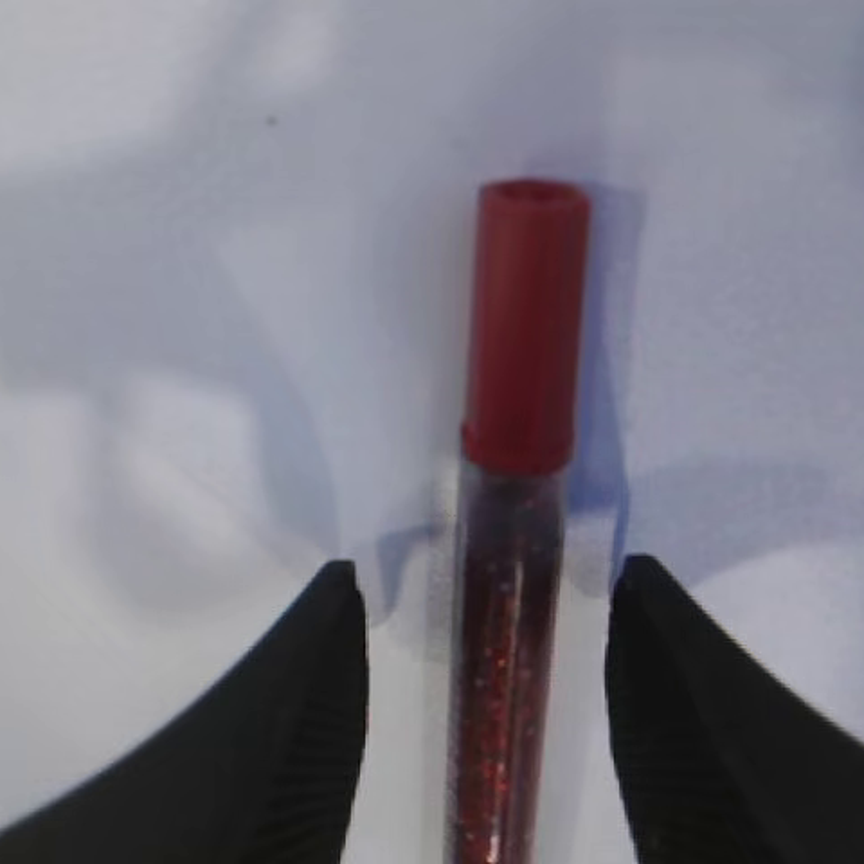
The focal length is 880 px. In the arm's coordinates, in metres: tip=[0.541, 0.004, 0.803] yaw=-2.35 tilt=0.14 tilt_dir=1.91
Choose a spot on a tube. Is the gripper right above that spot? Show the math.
Tube: pixel (510, 614)
Where the gripper would land: (483, 584)
Offset right in the picture ≈ 0.004 m
Offset up in the picture ≈ 0.000 m
Picture right, in the arm's axes = (cos(yaw), sin(yaw)) = (cos(-2.35), sin(-2.35)) = (-0.703, -0.711)
Picture up, in the arm's axes = (-sin(yaw), cos(yaw)) = (0.711, -0.703)
Move = offset right × picture right + offset up × picture up = 0.004 × (-0.703, -0.711) + 0.000 × (0.711, -0.703) = (-0.003, -0.003) m
New position = tip + move = (0.541, 0.004) + (-0.003, -0.003) = (0.538, 0.001) m
Distance to move = √((-0.003)² + (-0.003)²) = 0.004 m
Lined up (within 0.02 m)? 0.004 < 0.02, so yes
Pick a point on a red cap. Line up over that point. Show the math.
Red cap: pixel (524, 324)
Where the gripper would land: (483, 584)
Offset right in the picture ≈ 0.005 m
Offset up in the picture ≈ 0.040 m
Picture right, in the arm's axes = (cos(yaw), sin(yaw)) = (cos(-2.35), sin(-2.35)) = (-0.703, -0.711)
Picture up, in the arm's axes = (-sin(yaw), cos(yaw)) = (0.711, -0.703)
Move = offset right × picture right + offset up × picture up = 0.005 × (-0.703, -0.711) + 0.040 × (0.711, -0.703) = (0.025, -0.032) m
New position = tip + move = (0.541, 0.004) + (0.025, -0.032) = (0.566, -0.028) m
Distance to move = √(0.025² + (-0.032)²) = 0.041 m
Lined up before moving (within 0.02 m)? 0.041 ≥ 0.02, so no
